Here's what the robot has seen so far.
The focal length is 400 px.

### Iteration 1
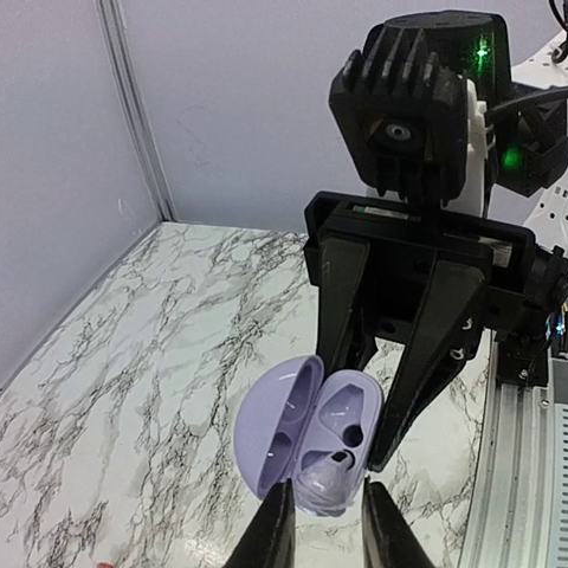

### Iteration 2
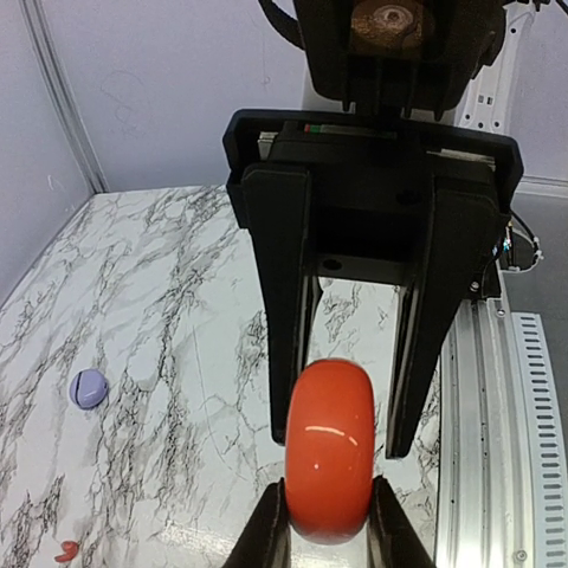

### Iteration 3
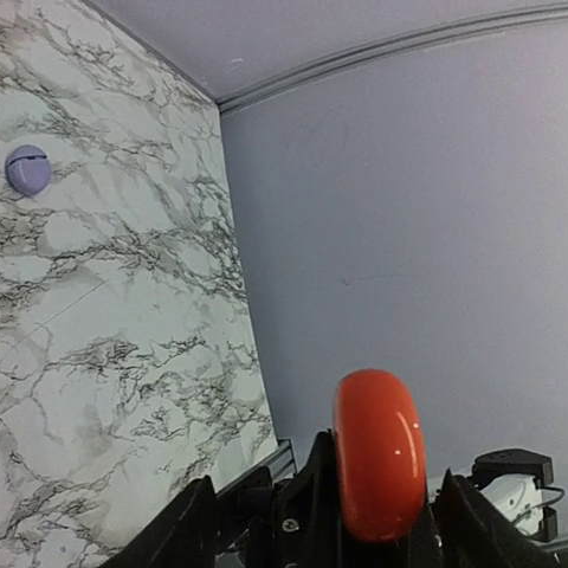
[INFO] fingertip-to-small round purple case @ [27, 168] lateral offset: 11 inches left

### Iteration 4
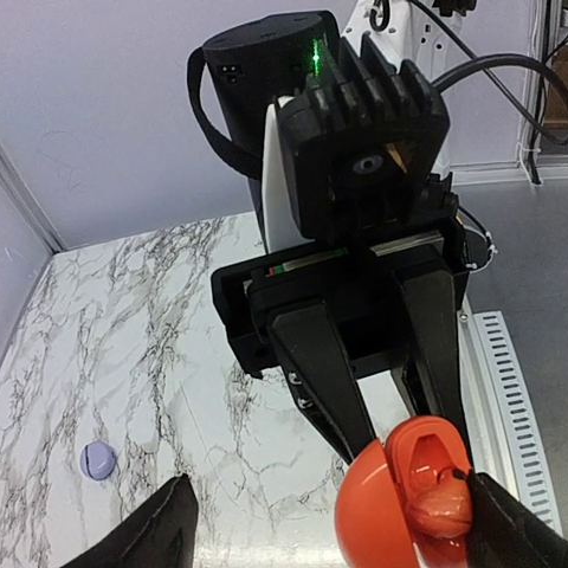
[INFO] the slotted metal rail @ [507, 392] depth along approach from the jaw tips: 10 inches

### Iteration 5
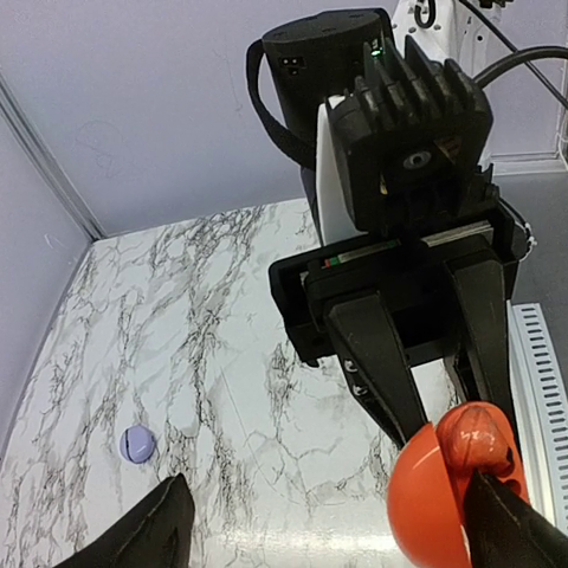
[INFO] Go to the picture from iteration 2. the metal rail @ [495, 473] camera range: 12 inches
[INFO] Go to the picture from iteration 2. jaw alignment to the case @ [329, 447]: 0 inches right, 1 inch up
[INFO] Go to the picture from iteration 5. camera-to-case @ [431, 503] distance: 3 inches
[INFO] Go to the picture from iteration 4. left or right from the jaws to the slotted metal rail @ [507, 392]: right
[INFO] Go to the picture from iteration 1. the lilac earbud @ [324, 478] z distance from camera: 4 inches
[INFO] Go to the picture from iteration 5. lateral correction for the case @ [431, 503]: 1 inch right
